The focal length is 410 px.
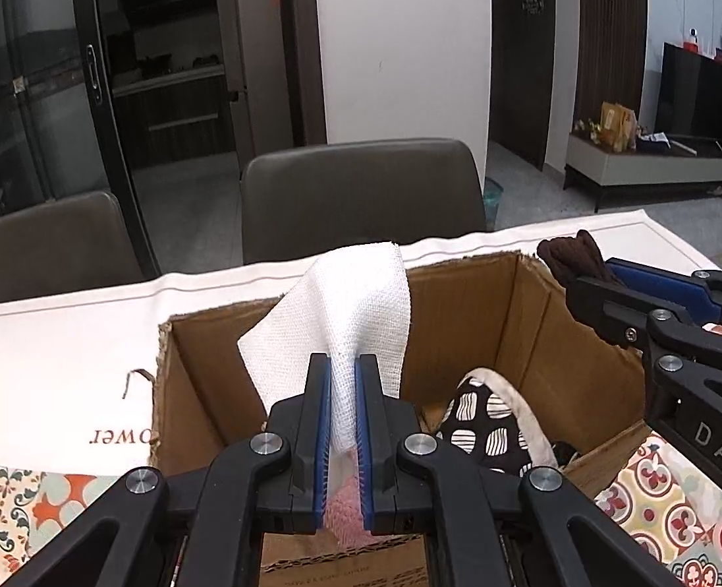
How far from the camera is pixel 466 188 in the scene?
23.85 inches

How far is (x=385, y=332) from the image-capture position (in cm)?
13.9

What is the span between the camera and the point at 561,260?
14.9cm

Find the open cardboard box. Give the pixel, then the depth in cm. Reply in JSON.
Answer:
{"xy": [537, 303], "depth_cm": 25.1}

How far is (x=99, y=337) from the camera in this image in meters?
0.41

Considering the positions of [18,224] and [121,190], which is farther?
[121,190]

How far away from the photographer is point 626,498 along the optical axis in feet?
0.80

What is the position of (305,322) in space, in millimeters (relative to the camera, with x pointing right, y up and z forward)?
(-19, -10, 141)

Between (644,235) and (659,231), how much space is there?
0.05m

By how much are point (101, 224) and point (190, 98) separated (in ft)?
9.06

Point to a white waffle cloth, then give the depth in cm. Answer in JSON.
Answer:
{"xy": [346, 315], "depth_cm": 13.5}

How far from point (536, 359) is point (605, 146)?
236.3 centimetres

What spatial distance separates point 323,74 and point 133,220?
87.4 cm

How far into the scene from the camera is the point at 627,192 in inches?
83.55

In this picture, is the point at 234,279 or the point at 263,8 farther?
the point at 263,8

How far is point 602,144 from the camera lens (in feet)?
6.57

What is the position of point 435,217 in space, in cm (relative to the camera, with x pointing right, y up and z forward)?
(11.4, 11.4, 60.7)

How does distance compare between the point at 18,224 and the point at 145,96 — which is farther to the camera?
the point at 145,96

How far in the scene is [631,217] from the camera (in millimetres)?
605
